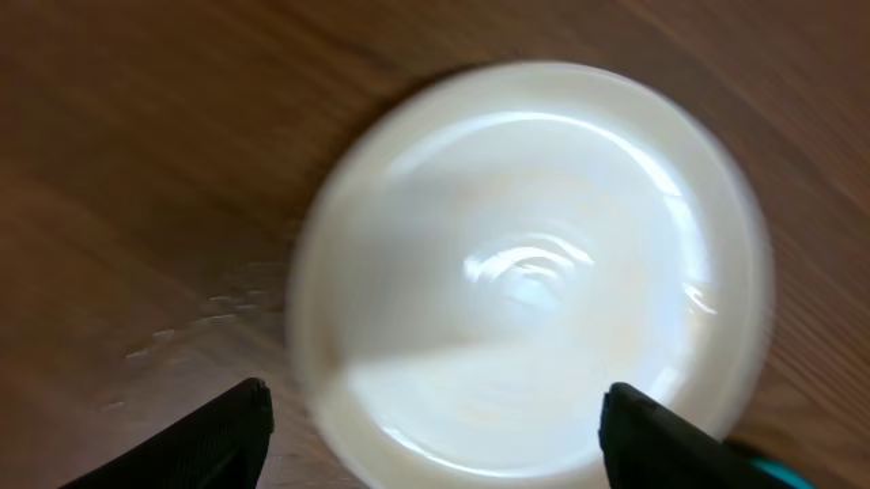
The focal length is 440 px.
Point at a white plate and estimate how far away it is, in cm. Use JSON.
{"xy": [533, 260], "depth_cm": 19.3}
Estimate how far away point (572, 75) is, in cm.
16.9
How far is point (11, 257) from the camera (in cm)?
17.5
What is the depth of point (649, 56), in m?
0.194
